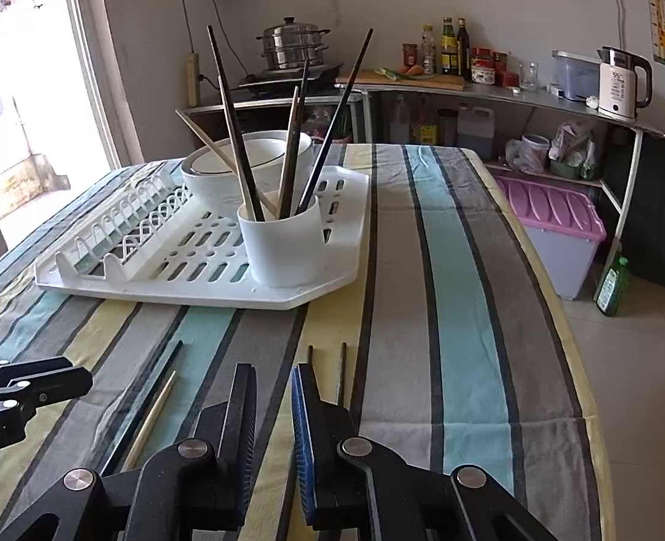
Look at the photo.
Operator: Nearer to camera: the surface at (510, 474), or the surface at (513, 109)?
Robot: surface at (510, 474)
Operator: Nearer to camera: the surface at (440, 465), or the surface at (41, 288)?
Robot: surface at (440, 465)
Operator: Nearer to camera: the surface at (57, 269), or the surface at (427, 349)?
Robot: surface at (427, 349)
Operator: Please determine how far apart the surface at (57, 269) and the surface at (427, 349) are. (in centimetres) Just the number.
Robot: 40.3
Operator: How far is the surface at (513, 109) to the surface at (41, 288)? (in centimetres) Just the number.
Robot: 164.8
